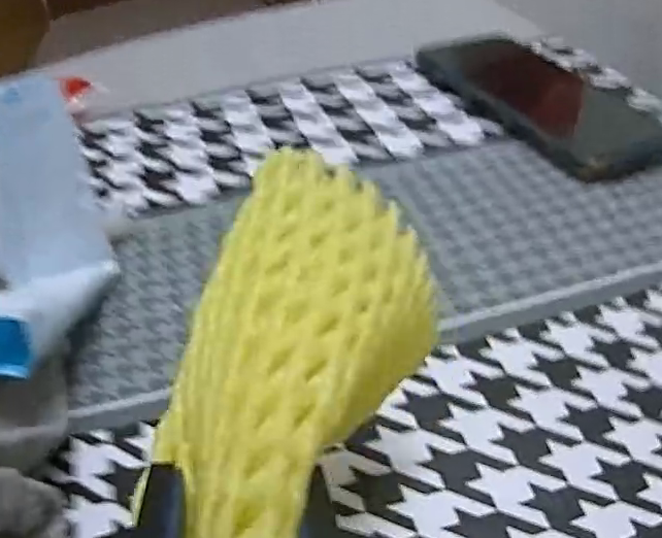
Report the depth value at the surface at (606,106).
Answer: 32.3 cm
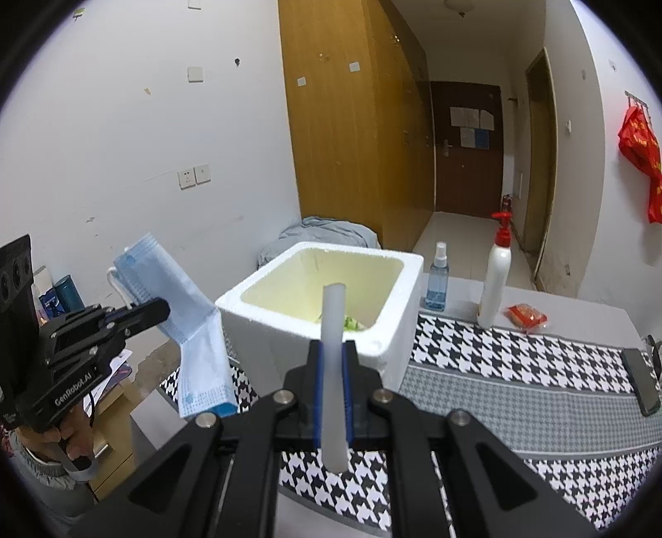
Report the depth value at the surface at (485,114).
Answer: 244.3 cm
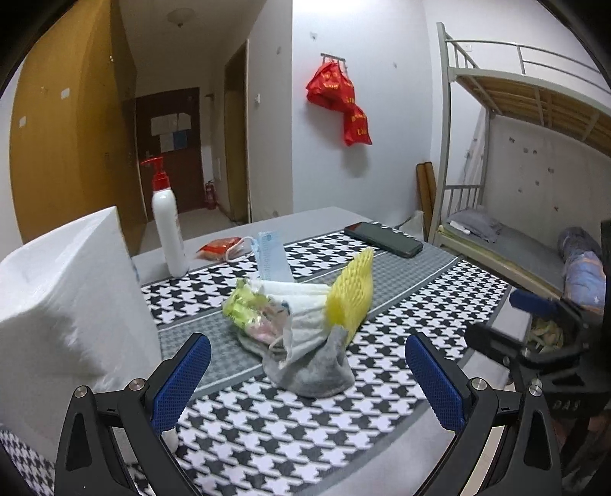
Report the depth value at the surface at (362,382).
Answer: 19.8 cm
